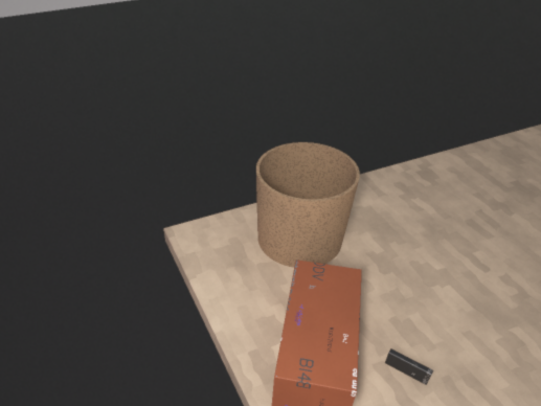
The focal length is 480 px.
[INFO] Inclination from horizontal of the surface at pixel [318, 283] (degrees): 0 degrees
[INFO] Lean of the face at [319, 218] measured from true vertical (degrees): 2 degrees
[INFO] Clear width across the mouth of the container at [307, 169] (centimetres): 13 cm
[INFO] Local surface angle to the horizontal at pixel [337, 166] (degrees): 88 degrees
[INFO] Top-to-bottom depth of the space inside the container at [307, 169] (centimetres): 11 cm
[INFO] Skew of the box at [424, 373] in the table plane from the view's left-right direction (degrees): 33 degrees
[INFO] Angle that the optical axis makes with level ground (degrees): 38 degrees
